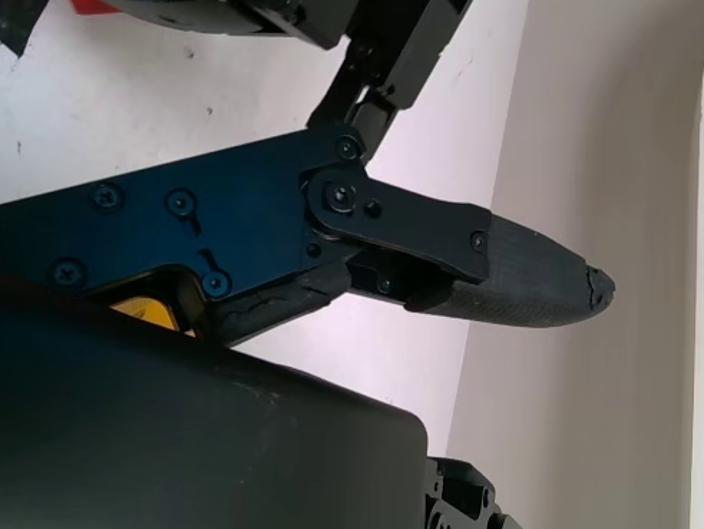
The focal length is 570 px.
(1) What distance separates the spot at pixel (658,430) from the camera in millimeters?
Solution: The camera is 791 millimetres from the spot at pixel (658,430).
(2) Next, the distance between the spot at pixel (658,430) and the spot at pixel (614,102). Use millimeters.
Solution: Estimated: 554 millimetres.
(3) Is the spot at pixel (476,112) nearer to the camera than the spot at pixel (429,146), or the other way round?
Solution: That's the spot at pixel (429,146).
